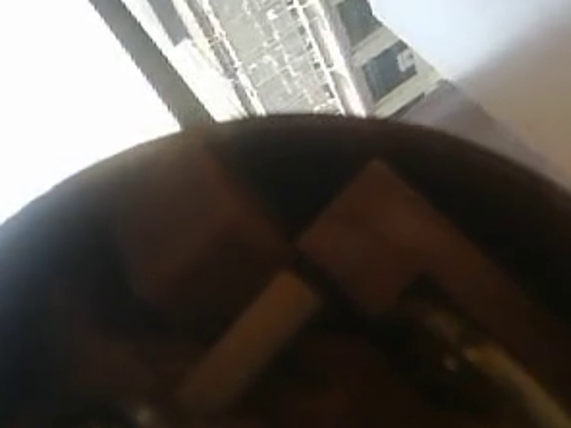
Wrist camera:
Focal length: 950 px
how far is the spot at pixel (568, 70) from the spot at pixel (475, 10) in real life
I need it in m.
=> 0.074 m.
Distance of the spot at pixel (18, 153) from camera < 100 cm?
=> No.
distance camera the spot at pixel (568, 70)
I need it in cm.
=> 50.3 cm.
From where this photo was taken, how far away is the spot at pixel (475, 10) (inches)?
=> 21.6 in.
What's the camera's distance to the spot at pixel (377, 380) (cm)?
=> 9.6 cm.
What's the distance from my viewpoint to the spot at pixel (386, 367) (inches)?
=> 3.8 in.
